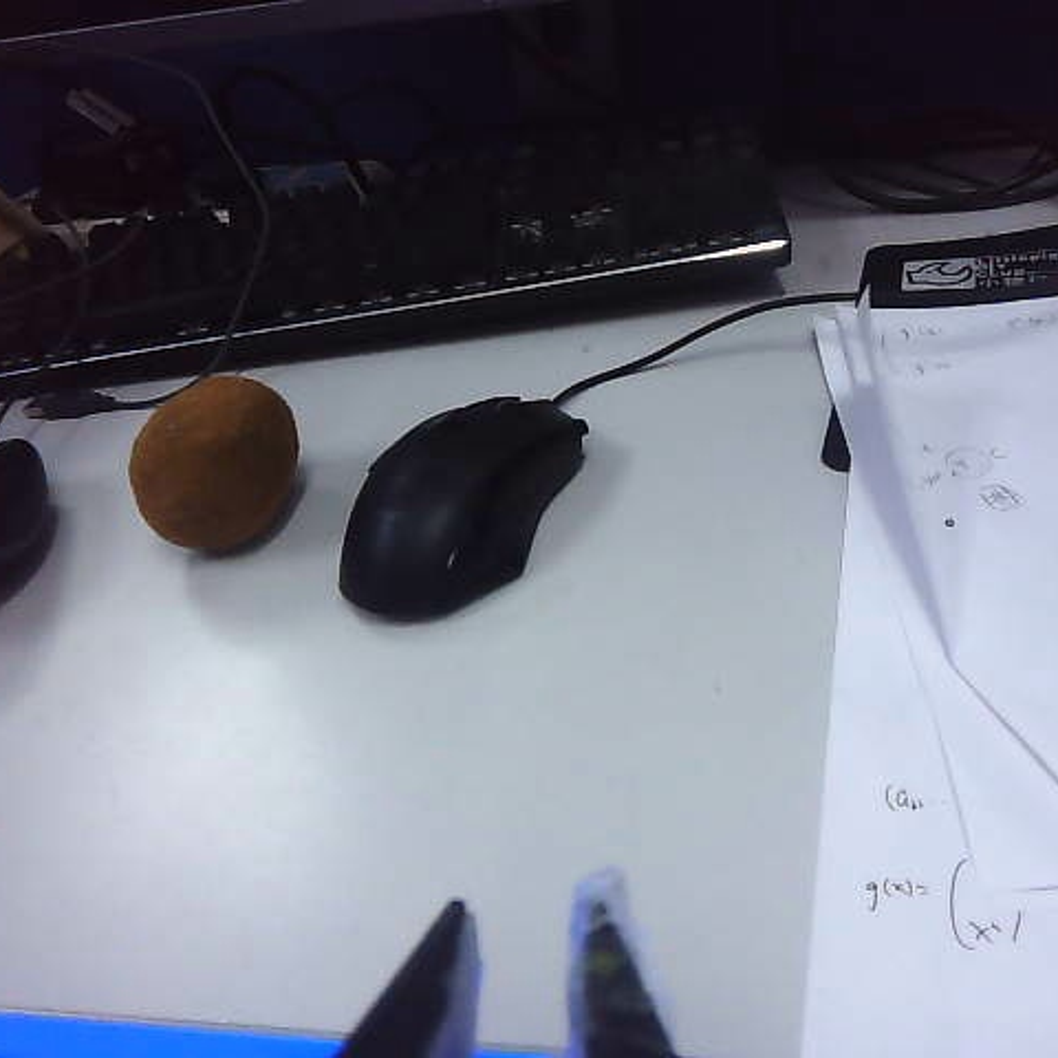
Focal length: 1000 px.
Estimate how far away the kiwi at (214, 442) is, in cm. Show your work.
Real size ~ 6.8 cm
Edges: (214, 375), (214, 556)
Size in the image = 556 - 375 = 181 px
Depth = focal length * real size / size in the image = 1000 * 6.8 / 181 = 37.6 cm
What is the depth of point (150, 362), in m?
0.51
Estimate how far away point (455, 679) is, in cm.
31.3
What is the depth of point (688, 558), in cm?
34.5
